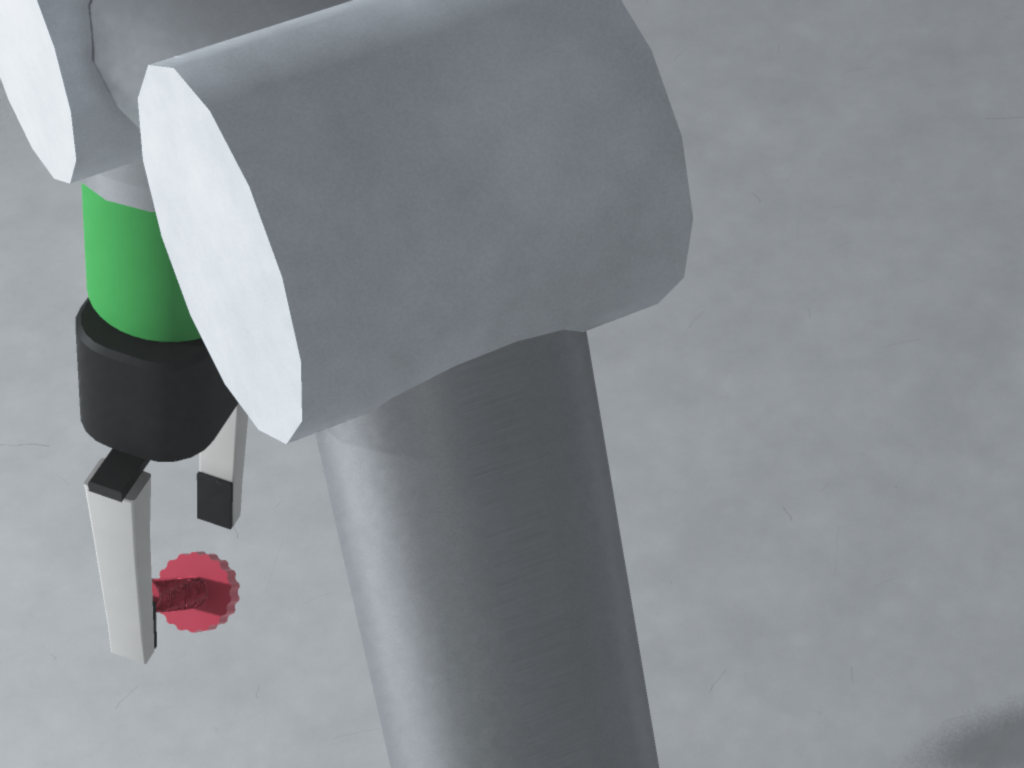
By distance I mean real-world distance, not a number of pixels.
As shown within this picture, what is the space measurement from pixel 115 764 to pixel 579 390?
0.80 meters

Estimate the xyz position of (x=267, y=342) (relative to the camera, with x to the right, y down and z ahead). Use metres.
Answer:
(-0.065, -0.011, 0.677)

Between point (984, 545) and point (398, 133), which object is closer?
point (398, 133)

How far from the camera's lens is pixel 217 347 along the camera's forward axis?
72.7 cm

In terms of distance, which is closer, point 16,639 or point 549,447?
point 549,447

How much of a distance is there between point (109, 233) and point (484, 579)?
339 mm

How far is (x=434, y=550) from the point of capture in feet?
2.36

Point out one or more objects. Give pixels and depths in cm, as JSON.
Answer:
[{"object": "bolt", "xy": [196, 592], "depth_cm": 120.0}]

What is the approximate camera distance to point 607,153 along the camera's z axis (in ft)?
2.21

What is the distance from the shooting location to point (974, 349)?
1.70 m

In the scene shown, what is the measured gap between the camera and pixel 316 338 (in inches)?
25.74

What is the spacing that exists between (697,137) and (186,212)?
1240 mm

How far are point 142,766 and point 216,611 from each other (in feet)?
0.87

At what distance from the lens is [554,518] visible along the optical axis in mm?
723

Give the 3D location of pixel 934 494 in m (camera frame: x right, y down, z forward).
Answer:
(0.262, 0.069, 1.589)

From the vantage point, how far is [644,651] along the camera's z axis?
58.93 inches

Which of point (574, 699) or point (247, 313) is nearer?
point (247, 313)

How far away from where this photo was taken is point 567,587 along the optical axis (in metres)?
0.73
